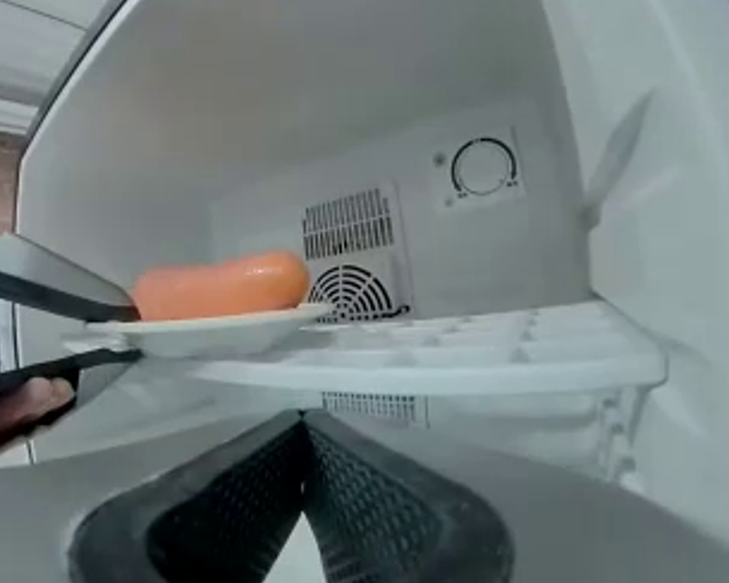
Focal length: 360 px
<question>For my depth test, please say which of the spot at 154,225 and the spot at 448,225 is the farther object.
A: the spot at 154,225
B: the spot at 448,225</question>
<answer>A</answer>
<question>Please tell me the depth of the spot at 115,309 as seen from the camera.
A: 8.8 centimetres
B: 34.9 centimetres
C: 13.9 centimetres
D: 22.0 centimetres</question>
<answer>C</answer>
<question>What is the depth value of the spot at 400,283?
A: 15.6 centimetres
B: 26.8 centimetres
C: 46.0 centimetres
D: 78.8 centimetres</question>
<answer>B</answer>
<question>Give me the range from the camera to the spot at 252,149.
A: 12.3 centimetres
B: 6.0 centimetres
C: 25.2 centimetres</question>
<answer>C</answer>
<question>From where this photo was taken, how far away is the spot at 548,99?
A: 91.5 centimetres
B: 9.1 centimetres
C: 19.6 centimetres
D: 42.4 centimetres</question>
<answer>C</answer>
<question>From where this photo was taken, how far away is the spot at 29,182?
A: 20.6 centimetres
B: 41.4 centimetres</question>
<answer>A</answer>
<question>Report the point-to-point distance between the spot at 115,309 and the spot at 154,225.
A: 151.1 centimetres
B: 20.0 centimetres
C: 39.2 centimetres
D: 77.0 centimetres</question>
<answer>B</answer>
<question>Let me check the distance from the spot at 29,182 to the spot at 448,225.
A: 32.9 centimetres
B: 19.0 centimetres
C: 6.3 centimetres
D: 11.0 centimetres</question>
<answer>A</answer>
